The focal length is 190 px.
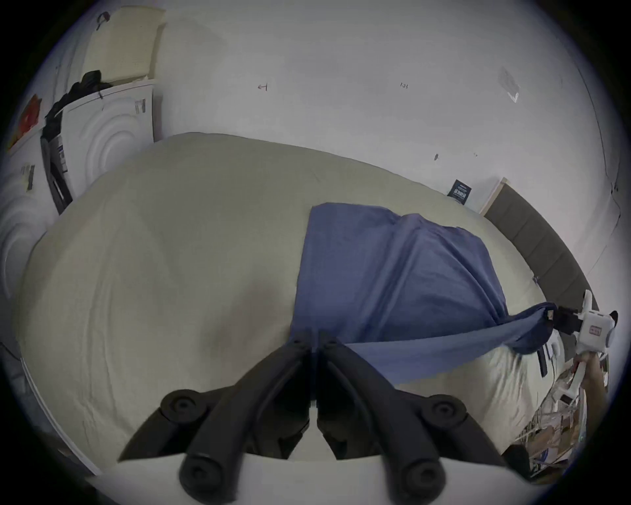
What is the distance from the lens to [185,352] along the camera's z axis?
0.547ft

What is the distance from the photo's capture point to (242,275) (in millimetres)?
260

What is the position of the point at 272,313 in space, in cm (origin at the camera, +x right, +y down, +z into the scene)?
(-5.7, 7.9, 23.3)

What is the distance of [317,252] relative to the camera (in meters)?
0.322

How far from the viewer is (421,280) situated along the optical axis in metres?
0.325

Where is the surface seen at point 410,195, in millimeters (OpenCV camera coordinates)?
(387, -238, 678)

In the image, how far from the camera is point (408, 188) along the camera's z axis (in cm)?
73.0

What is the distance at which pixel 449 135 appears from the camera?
0.722 metres

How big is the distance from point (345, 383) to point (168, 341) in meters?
0.227

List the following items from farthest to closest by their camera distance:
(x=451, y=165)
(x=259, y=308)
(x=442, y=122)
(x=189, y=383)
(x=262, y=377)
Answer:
(x=451, y=165) > (x=442, y=122) > (x=259, y=308) > (x=189, y=383) > (x=262, y=377)

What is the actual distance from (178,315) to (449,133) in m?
1.290

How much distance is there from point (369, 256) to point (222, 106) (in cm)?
98.9

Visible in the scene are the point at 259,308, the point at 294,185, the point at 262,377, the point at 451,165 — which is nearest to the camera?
the point at 262,377

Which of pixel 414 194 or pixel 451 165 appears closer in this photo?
pixel 414 194

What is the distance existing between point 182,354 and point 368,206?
1.529 ft

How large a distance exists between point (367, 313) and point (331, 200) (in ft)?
1.013

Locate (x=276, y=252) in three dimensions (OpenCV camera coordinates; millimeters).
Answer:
(-66, -2, 304)

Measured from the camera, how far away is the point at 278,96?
25.93 inches

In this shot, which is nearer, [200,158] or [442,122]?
[200,158]

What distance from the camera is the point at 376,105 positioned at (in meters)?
0.676

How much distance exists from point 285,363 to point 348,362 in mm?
29

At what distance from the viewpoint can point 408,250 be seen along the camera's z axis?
36.8 cm

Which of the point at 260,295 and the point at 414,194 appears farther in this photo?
the point at 414,194
